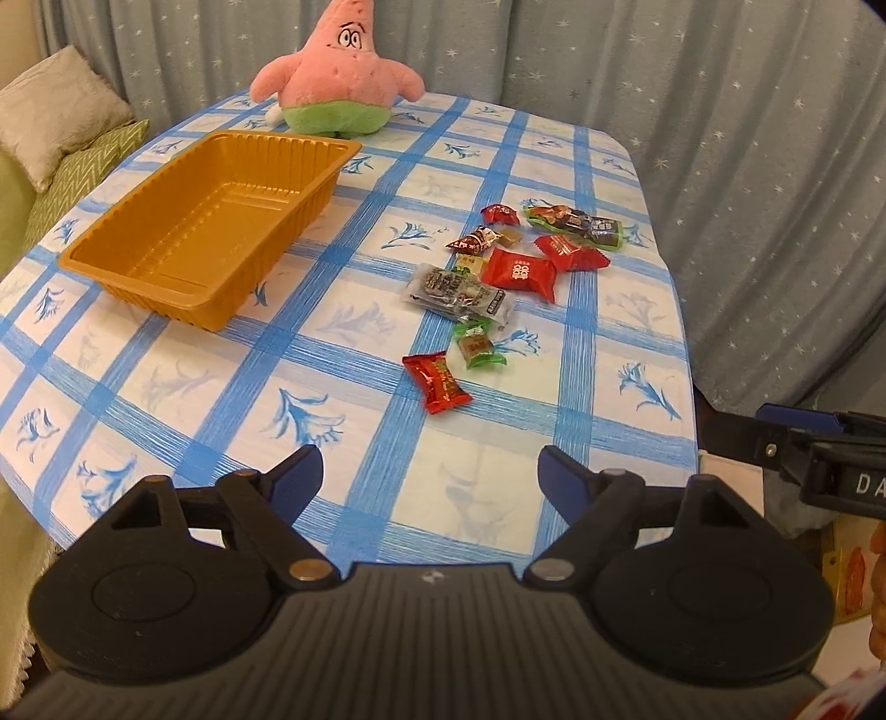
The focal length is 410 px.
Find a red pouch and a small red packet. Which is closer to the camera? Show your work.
Red pouch: at (429, 371), depth ≈ 27.4 cm
Small red packet: at (509, 271), depth ≈ 34.8 cm
Comparison: 27.4 < 34.8
Closer to the camera: red pouch
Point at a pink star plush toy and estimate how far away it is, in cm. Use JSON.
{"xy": [333, 88], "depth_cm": 44.0}
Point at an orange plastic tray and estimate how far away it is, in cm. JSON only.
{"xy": [189, 243], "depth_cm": 36.8}
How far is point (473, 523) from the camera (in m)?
0.229
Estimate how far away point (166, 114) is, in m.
0.908
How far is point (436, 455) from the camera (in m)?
0.256
